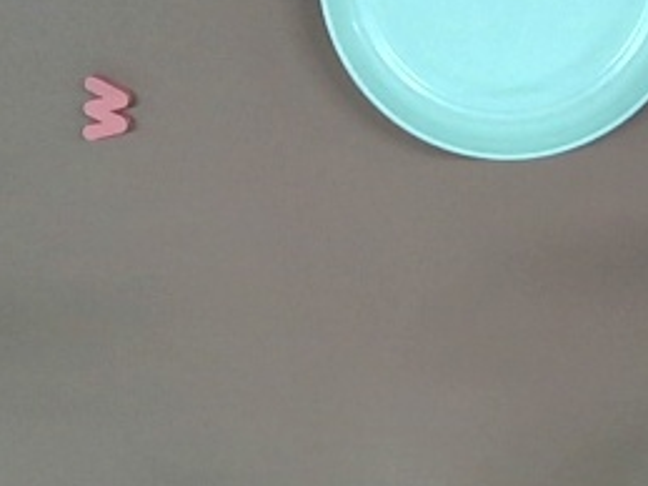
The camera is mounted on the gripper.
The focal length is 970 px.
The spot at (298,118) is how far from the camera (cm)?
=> That's 53.9 centimetres.
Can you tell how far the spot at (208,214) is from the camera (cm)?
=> 56.5 centimetres from the camera.
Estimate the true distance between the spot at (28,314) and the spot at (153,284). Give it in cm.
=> It comes to 7.8 centimetres.
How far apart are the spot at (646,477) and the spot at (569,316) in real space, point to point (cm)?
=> About 12.6 centimetres, straight-line.
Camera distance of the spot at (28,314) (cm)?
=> Its depth is about 59.8 centimetres.
